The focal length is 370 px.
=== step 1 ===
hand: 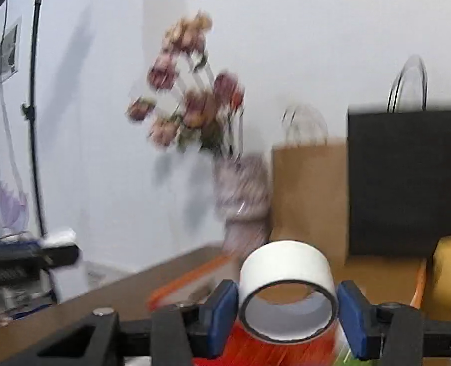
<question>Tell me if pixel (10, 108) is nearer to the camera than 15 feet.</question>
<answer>Yep</answer>
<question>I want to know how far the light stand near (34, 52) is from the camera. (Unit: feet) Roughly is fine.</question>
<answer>Roughly 3 feet</answer>
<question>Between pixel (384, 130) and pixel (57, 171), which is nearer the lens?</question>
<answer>Pixel (384, 130)</answer>
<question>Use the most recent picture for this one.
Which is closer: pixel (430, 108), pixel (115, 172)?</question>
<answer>Pixel (430, 108)</answer>
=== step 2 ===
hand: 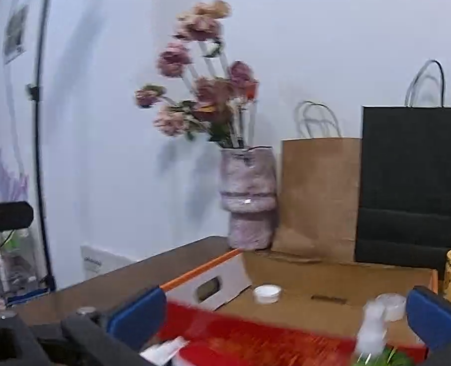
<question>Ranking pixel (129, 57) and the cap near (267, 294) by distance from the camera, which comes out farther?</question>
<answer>Pixel (129, 57)</answer>
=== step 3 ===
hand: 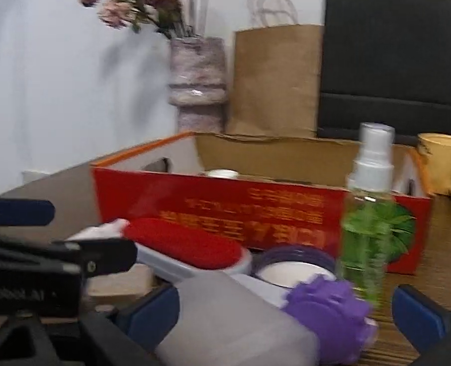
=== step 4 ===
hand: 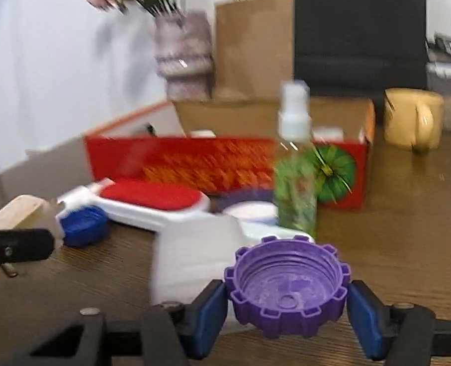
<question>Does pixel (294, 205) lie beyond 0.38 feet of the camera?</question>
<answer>Yep</answer>
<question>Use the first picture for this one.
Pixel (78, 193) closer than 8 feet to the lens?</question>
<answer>Yep</answer>
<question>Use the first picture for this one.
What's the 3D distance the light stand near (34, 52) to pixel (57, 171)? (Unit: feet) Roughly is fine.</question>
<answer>Roughly 2 feet</answer>
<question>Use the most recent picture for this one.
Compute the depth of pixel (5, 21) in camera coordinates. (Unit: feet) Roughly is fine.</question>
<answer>Roughly 4 feet</answer>
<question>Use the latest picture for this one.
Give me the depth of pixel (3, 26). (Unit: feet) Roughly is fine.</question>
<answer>Roughly 4 feet</answer>
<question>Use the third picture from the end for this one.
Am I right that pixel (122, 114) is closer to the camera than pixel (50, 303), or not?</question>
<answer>Nope</answer>
